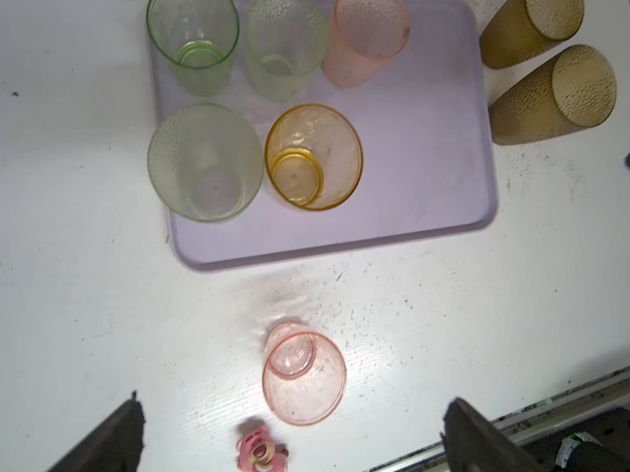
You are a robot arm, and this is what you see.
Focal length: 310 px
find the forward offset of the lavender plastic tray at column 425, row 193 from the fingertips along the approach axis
29.2 cm.
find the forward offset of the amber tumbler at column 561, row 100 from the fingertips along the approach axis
25.8 cm.
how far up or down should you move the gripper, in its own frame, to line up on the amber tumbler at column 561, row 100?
Up by 6.1 cm.
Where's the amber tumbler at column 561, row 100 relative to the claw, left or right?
Right.
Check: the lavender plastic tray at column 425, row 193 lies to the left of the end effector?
No.
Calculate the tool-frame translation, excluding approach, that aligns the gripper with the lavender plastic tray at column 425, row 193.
Right by 16.3 cm and down by 3.8 cm.
